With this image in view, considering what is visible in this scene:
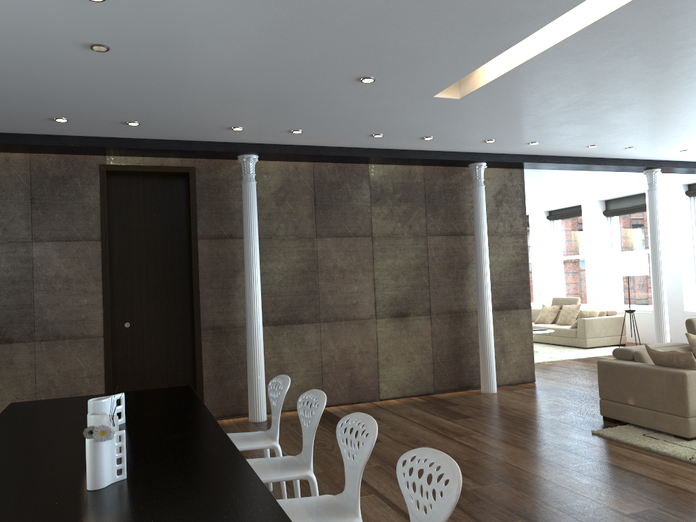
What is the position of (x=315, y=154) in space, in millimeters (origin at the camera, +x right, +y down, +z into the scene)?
(-361, -1188, 6734)

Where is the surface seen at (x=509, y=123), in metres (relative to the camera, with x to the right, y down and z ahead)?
(1.64, -1.40, 6.12)

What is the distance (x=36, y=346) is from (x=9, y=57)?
320cm

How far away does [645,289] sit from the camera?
12.2m

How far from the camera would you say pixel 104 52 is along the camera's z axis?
3877 mm

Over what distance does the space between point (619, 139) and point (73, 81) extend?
586 centimetres

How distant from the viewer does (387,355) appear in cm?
739

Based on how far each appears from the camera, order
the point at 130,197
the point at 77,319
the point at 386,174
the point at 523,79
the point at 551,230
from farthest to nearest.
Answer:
the point at 551,230
the point at 386,174
the point at 130,197
the point at 77,319
the point at 523,79

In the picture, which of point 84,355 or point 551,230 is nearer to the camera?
point 84,355

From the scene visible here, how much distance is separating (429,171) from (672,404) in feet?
12.8

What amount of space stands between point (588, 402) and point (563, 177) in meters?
4.19

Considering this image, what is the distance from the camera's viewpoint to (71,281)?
20.3ft

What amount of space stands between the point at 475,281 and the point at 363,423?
17.7ft

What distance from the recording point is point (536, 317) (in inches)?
530

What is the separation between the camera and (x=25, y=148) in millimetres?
5873

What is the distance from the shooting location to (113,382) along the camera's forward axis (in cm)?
650

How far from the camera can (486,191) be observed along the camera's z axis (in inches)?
315

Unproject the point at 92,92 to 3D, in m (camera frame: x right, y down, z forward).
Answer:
(-1.96, -1.30, 4.62)

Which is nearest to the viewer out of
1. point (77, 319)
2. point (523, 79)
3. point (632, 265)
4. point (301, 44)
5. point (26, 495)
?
point (26, 495)

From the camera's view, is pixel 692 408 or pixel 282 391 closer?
pixel 282 391

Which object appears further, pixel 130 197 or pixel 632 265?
pixel 632 265

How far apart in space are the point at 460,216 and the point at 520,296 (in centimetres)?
139

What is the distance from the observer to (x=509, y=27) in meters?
3.76
